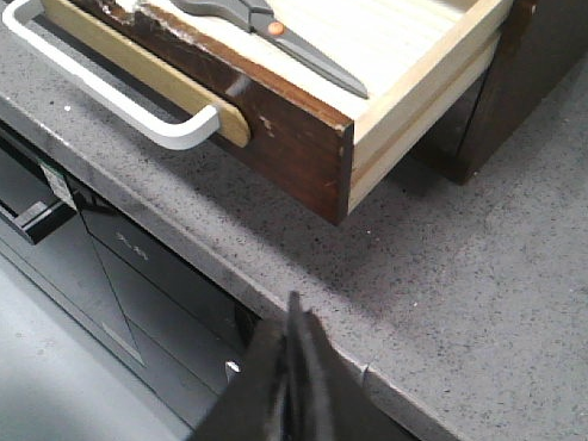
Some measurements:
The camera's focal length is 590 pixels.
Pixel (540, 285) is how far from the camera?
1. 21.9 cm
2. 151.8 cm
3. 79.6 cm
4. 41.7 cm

4. 41.7 cm

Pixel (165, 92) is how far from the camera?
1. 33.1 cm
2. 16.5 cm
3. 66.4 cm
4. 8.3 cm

1. 33.1 cm

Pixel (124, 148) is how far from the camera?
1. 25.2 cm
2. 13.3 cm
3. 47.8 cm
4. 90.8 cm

3. 47.8 cm

